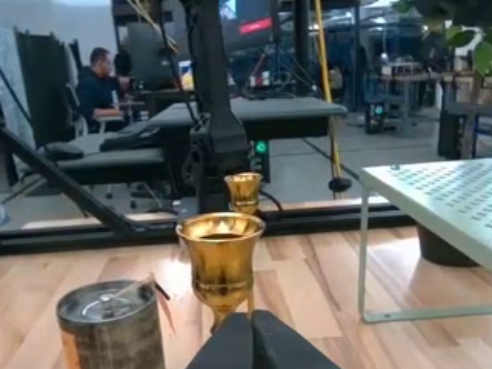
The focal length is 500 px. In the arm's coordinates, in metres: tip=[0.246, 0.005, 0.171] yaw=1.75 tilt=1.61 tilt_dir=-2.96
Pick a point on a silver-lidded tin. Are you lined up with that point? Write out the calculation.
Silver-lidded tin: pixel (108, 319)
Where the gripper would land if lowered vertically: below the image
Gap right in the image ≈ -0.083 m
Gap up in the image ≈ 0.214 m
Image right, in the arm's axes = (cos(yaw), sin(yaw)) = (cos(1.75), sin(1.75)) = (-0.178, 0.984)
Image up, in the arm's axes = (-sin(yaw), cos(yaw)) = (-0.984, -0.178)
Move = gap right × image right + gap up × image up = -0.083 × (-0.178, 0.984) + 0.214 × (-0.984, -0.178) = (-0.196, -0.120) m
Target = tip + move = (0.246, 0.005) + (-0.196, -0.120) = (0.050, -0.115) m
Length of the move = √((-0.196)² + (-0.120)²) = 0.230 m
Lined up (within 0.02 m)? 0.230 ≥ 0.02, so no
